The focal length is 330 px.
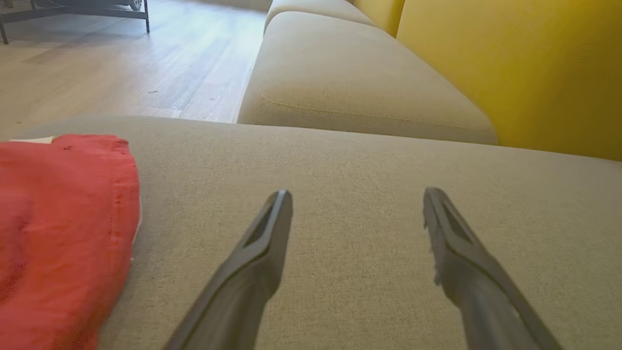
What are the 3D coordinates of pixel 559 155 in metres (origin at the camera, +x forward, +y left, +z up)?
(0.514, -0.423, 0.033)

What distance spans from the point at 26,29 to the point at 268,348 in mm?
2405

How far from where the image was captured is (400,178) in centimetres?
36.6

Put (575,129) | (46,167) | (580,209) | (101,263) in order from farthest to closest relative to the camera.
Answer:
(575,129) > (580,209) > (46,167) > (101,263)

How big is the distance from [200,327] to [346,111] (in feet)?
2.020

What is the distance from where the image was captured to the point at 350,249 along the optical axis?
270 mm

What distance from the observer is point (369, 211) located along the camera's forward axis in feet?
1.019

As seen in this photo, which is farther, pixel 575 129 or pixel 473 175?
pixel 575 129

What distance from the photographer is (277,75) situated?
0.730 meters

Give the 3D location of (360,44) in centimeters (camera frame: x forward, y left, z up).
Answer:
(108.3, -16.5, 43.2)

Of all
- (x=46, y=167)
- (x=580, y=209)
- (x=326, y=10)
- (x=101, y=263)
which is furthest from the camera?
(x=326, y=10)

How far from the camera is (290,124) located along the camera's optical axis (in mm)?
647

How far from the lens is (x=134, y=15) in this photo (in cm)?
225.4

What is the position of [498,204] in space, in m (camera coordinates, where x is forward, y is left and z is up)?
(0.343, -0.206, -0.032)

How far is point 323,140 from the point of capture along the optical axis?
0.442 meters

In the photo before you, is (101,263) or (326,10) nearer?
(101,263)

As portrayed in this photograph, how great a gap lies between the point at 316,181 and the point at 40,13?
2.334m

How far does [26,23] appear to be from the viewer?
198.9 centimetres

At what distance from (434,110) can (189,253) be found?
59.8cm

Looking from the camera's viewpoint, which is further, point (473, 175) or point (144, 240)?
point (473, 175)

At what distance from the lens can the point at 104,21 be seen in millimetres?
2241

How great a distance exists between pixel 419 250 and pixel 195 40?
90.55 inches

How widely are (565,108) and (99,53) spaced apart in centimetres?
196.9
